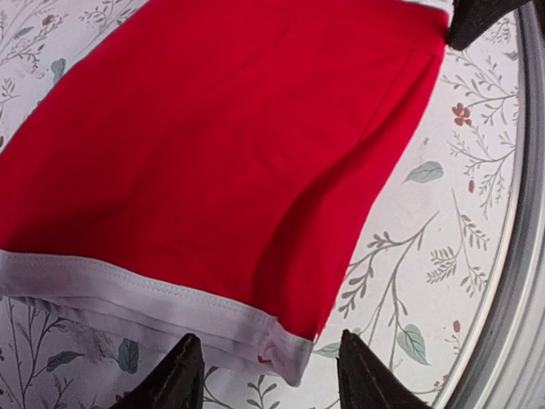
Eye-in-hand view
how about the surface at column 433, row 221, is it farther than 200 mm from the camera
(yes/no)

No.

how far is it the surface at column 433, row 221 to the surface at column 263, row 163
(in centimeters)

Around 10.2 cm.

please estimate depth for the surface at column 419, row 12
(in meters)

Around 0.109 m.

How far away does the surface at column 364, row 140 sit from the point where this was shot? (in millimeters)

Around 136 mm.

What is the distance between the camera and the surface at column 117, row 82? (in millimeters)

Around 135 mm.

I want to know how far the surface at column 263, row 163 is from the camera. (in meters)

Around 0.135 m.

